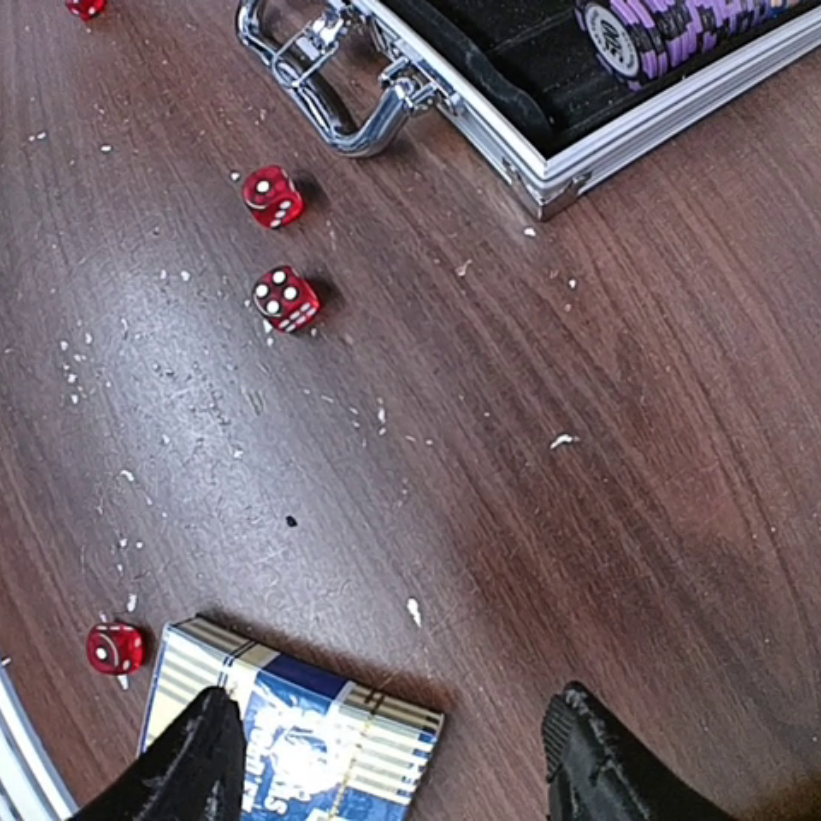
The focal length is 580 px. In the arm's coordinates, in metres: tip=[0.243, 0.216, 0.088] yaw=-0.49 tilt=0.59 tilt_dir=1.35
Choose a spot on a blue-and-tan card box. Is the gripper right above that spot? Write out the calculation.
Blue-and-tan card box: pixel (337, 751)
Spot straight below the gripper: (438, 623)
Error right in the image ≈ -0.029 m
Error up in the image ≈ -0.038 m
Image right, in the arm's axes = (cos(yaw), sin(yaw)) = (cos(-0.49), sin(-0.49)) = (0.882, -0.471)
Image up, in the arm's axes = (-sin(yaw), cos(yaw)) = (0.471, 0.882)
Move = error right × image right + error up × image up = -0.029 × (0.882, -0.471) + (-0.038) × (0.471, 0.882) = (-0.043, -0.020) m
Goal = tip + move = (0.243, 0.216) + (-0.043, -0.020) = (0.200, 0.196) m
Length of the move = √((-0.043)² + (-0.020)²) = 0.047 m
Lined up (within 0.02 m)? 0.047 ≥ 0.02, so no
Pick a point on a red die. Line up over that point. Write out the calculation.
Red die: pixel (284, 298)
Spot straight below the gripper: (438, 623)
Error right in the image ≈ -0.042 m
Error up in the image ≈ 0.100 m
Image right, in the arm's axes = (cos(yaw), sin(yaw)) = (cos(-0.49), sin(-0.49)) = (0.882, -0.471)
Image up, in the arm's axes = (-sin(yaw), cos(yaw)) = (0.471, 0.882)
Move = error right × image right + error up × image up = -0.042 × (0.882, -0.471) + 0.100 × (0.471, 0.882) = (0.010, 0.108) m
Goal = tip + move = (0.243, 0.216) + (0.010, 0.108) = (0.253, 0.324) m
Length of the move = √(0.010² + 0.108²) = 0.108 m
Lined up before the move (within 0.02 m)? 0.108 ≥ 0.02, so no
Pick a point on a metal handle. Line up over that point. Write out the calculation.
Metal handle: pixel (296, 60)
Spot straight below the gripper: (438, 623)
Error right in the image ≈ -0.042 m
Error up in the image ≈ 0.195 m
Image right, in the arm's axes = (cos(yaw), sin(yaw)) = (cos(-0.49), sin(-0.49)) = (0.882, -0.471)
Image up, in the arm's axes = (-sin(yaw), cos(yaw)) = (0.471, 0.882)
Move = error right × image right + error up × image up = -0.042 × (0.882, -0.471) + 0.195 × (0.471, 0.882) = (0.055, 0.192) m
Goal = tip + move = (0.243, 0.216) + (0.055, 0.192) = (0.298, 0.408) m
Length of the move = √(0.055² + 0.192²) = 0.200 m
Lined up before the move (within 0.02 m)? 0.200 ≥ 0.02, so no
